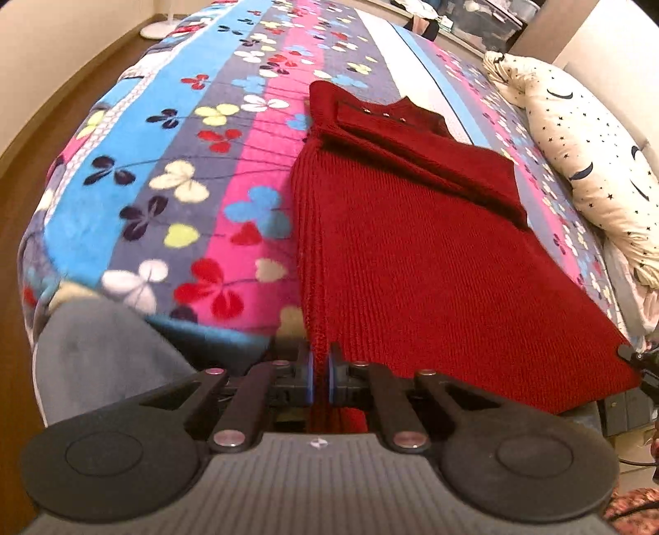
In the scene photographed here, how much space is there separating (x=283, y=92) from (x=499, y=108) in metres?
1.141

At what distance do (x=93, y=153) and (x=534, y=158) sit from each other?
4.398 ft

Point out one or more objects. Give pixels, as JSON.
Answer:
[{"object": "dark red knitted sweater", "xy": [416, 246]}, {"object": "star-patterned cream pillow", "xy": [589, 164]}]

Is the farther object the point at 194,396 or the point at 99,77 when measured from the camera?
the point at 99,77

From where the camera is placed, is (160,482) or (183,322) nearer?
(160,482)

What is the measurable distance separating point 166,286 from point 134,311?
0.137 feet

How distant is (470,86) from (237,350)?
4.689 feet

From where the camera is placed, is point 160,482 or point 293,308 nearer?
point 160,482

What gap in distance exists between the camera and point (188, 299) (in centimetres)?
27.8

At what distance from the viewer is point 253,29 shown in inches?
24.98

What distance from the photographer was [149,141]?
1.104 ft

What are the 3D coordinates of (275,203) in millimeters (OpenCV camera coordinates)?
(-55, -86, 360)

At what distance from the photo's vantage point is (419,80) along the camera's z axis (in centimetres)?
80.4

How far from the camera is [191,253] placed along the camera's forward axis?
0.299 metres

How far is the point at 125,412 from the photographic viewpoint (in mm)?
61

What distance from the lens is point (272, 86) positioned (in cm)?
49.4

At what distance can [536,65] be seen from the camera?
1028 mm

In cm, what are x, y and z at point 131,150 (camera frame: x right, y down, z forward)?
(-24.7, -16.2, 32.0)
